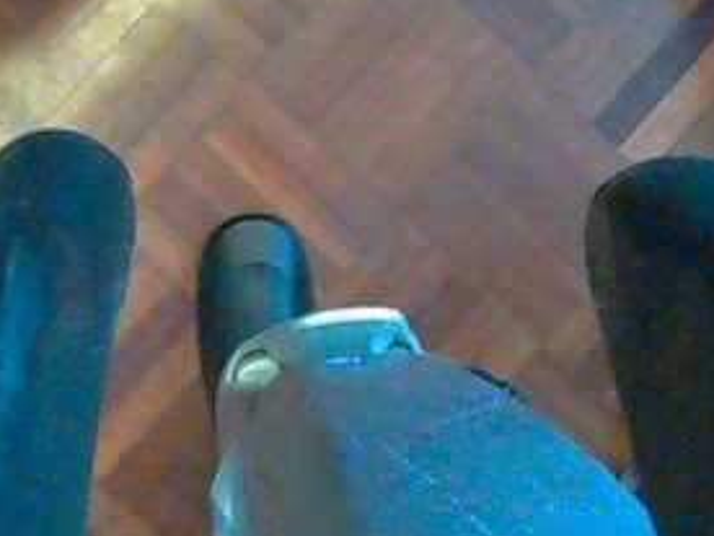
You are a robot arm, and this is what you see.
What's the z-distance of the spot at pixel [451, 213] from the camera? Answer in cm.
66.1 centimetres
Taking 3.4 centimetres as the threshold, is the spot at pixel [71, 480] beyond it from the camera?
yes
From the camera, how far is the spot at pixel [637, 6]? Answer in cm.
66.2 centimetres
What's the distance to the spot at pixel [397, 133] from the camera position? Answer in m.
0.651 metres
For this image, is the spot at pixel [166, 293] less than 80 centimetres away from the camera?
yes
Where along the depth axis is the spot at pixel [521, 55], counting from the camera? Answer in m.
0.656 metres
